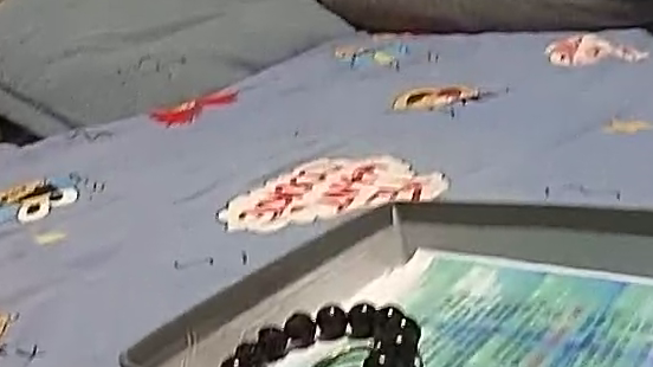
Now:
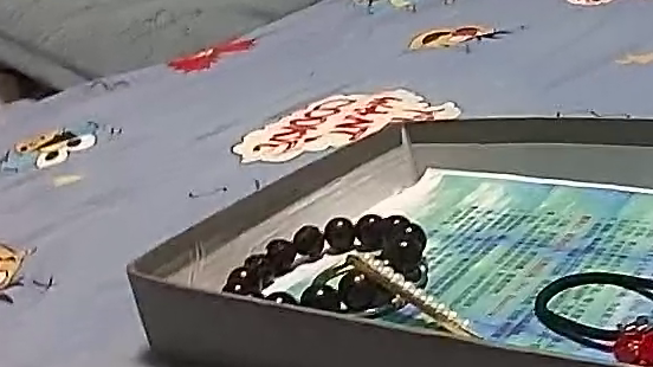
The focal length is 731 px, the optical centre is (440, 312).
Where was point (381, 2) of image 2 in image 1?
[364, 57]
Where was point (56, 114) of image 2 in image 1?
[37, 162]
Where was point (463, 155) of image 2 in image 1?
[454, 237]
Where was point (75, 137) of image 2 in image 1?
[56, 191]
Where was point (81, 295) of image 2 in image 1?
out of view
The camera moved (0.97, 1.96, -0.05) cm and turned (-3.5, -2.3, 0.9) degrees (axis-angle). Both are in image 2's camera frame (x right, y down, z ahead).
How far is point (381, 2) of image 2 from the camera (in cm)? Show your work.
In image 1: (364, 57)
Lens distortion: too large to triangulate
Estimated depth ≈ 99.5 cm
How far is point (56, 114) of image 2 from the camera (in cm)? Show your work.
In image 1: (37, 162)
Lens distortion: too large to triangulate
Estimated depth ≈ 71.9 cm
